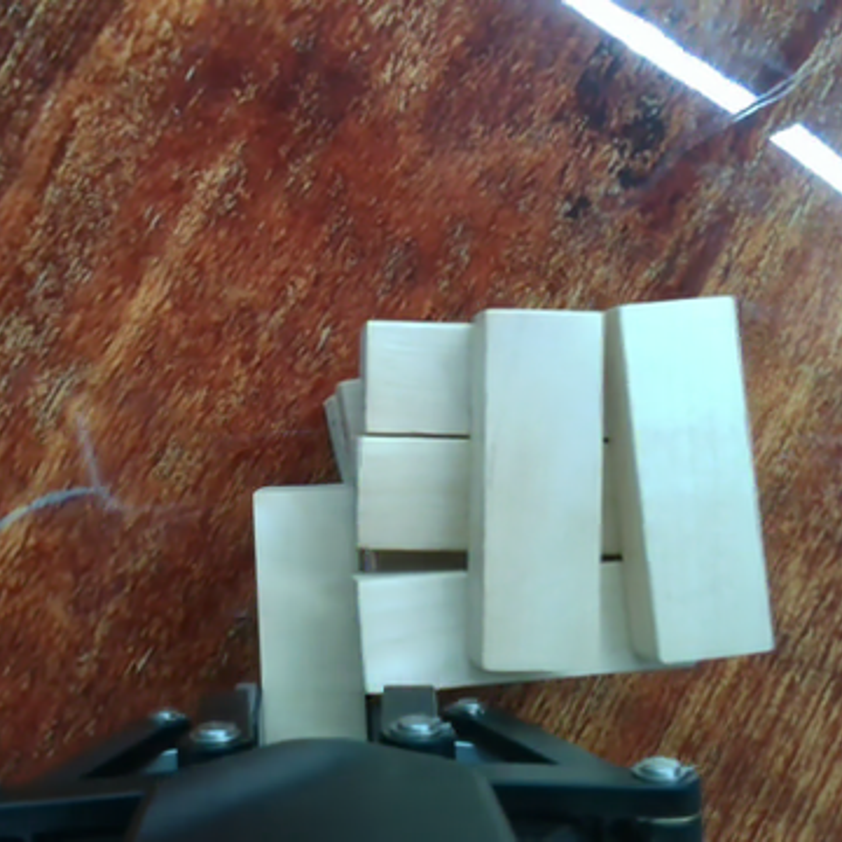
Q: Can I get the width of the matching pale wooden block @ (679, 405)? A rough figure will do. Tell me briefly.
A: 3cm or so.
Q: How long do you think the matching pale wooden block @ (679, 405) is? A rough figure will do. Answer in a sentence.
A: My estimate is 7cm.
